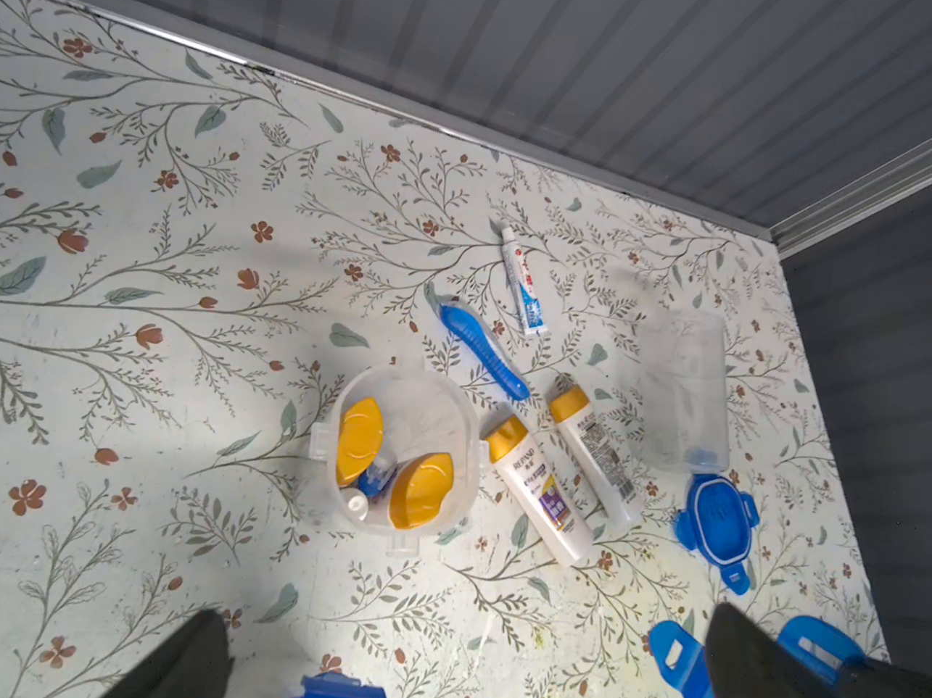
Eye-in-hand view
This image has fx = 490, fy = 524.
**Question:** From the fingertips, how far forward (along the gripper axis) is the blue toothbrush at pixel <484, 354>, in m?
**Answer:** Moving straight along its axis, the tool tip reaches the level of the blue toothbrush at pixel <484, 354> after 0.311 m.

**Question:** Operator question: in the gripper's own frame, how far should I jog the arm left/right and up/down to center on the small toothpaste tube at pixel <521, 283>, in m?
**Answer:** The sideways and vertical offset from the gripper's axis to the small toothpaste tube at pixel <521, 283> is 0.059 m to the right and 0.063 m down.

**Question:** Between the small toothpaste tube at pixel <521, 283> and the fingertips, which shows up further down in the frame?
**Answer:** The fingertips are further down in the frame.

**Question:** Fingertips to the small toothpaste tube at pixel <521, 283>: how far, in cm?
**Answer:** Right now, the small toothpaste tube at pixel <521, 283> is 38.5 cm from the gripper tips.

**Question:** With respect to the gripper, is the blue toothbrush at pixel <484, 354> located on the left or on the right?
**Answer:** To reach the blue toothbrush at pixel <484, 354>, the hand has to go right.

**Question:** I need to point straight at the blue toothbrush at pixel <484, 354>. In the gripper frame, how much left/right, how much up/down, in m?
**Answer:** To line the gripper up with the blue toothbrush at pixel <484, 354> in its own frame, it should move 0.021 m to the right and 0.101 m down.

